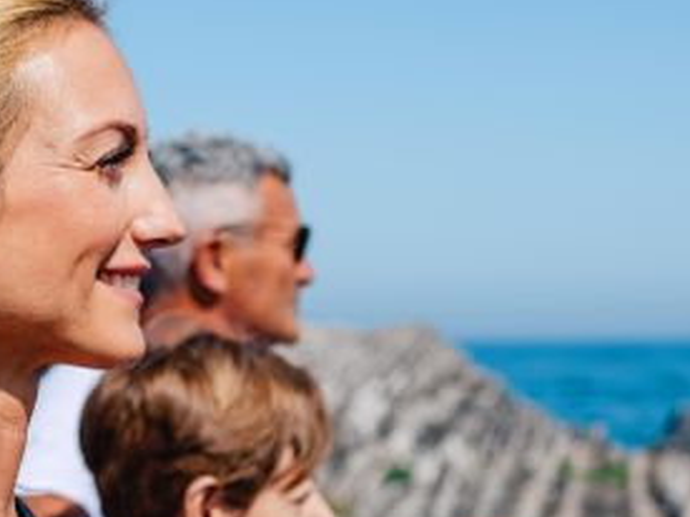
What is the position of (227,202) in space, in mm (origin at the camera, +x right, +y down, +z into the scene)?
(-322, -153, 4178)

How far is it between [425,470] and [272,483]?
11886 mm

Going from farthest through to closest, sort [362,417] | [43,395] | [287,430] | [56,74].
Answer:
[362,417] > [43,395] > [287,430] > [56,74]

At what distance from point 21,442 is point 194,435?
101 cm

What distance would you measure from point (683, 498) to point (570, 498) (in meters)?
1.10

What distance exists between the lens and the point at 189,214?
4.17 m

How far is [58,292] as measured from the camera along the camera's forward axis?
173 cm

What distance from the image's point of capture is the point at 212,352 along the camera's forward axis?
9.63 ft

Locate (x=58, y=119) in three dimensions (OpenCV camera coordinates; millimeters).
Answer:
(-321, -156, 1727)

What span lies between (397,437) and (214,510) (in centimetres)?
1354

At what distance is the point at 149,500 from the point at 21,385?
113 cm

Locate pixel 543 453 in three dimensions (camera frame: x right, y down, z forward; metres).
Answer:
(2.30, 2.26, 17.52)

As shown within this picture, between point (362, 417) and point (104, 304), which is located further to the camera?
point (362, 417)

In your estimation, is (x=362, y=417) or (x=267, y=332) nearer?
(x=267, y=332)

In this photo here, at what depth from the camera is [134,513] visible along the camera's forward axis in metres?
2.94

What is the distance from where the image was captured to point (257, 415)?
2.86 meters

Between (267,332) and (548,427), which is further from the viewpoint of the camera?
(548,427)

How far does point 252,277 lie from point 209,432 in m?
1.32

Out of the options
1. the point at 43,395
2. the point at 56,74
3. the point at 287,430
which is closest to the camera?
the point at 56,74

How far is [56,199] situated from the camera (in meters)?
1.72

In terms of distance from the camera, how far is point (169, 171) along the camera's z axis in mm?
4401

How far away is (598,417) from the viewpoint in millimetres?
60229

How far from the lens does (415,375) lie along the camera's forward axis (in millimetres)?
24948
